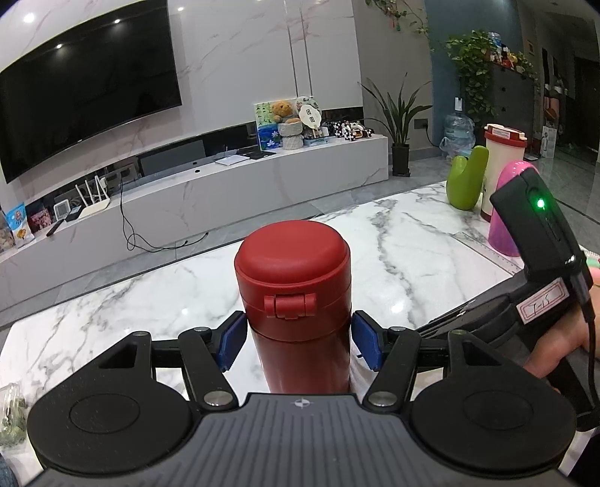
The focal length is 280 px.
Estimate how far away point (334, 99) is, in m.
1.631
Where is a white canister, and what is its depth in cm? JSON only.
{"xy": [505, 142], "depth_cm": 36.5}
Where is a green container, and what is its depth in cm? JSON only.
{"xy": [465, 180], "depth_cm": 45.8}
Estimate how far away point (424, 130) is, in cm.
203.5
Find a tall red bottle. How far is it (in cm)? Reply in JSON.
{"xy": [292, 268], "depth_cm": 11.2}
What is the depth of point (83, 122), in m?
1.005
